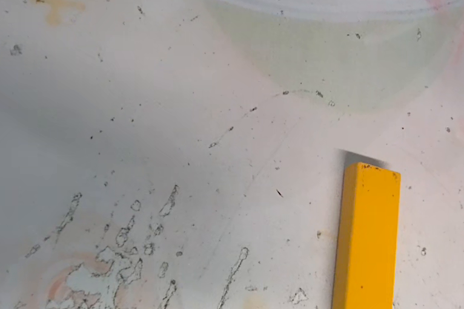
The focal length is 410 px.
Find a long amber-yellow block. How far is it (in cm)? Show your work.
Location: (368, 225)
Opposite edges: (337, 251), (395, 255)
Size in pixels = √((395 − 337)² + (255 − 251)²) = 58 px
Real size ≈ 3.2 cm
Depth = focal length × real size ÷ size in pixels = 410 × 3.2 ÷ 58 = 22.6 cm
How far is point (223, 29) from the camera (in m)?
0.22
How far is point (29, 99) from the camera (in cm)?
18.7
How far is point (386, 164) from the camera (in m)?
0.24
